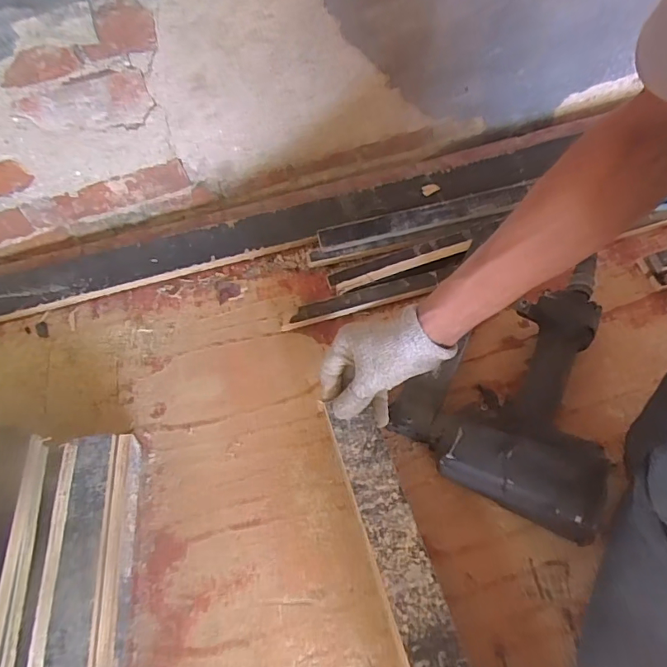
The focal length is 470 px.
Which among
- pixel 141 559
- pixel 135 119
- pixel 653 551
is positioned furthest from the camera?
pixel 135 119

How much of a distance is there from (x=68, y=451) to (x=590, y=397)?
57.6 cm

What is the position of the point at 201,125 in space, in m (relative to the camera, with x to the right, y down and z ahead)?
(-0.176, -0.276, 0.624)

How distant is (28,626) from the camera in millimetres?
401

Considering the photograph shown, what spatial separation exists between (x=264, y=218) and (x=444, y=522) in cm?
47.2

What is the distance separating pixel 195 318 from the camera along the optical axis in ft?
2.085

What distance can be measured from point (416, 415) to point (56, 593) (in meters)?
0.377

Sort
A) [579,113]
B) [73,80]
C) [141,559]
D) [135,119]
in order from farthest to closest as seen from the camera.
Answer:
[579,113] > [135,119] > [73,80] > [141,559]

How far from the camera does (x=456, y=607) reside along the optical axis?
454 millimetres

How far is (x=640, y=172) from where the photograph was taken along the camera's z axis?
36.9cm

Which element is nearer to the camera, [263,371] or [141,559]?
[141,559]

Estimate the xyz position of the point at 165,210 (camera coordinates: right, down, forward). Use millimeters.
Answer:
(-261, -192, 730)

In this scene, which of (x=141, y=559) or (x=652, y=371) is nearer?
(x=141, y=559)

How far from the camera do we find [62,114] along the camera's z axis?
565 millimetres

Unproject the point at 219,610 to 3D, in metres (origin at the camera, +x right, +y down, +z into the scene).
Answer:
(-0.113, 0.273, 0.462)

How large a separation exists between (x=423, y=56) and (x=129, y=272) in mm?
505

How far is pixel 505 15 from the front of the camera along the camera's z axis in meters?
0.656

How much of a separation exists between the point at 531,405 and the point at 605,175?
0.768 ft

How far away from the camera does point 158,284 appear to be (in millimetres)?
656

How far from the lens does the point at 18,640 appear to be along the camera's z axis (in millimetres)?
394

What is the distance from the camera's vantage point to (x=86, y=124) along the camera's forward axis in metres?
0.584

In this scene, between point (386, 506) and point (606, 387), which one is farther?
point (606, 387)

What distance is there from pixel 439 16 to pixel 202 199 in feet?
1.381
